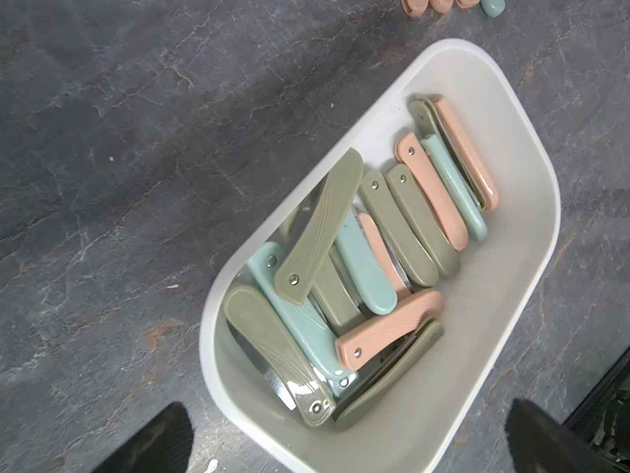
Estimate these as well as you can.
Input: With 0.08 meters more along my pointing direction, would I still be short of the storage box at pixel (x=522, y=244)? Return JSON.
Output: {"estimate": true}
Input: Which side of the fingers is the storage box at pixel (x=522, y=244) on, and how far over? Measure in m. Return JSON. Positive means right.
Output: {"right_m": 0.139}
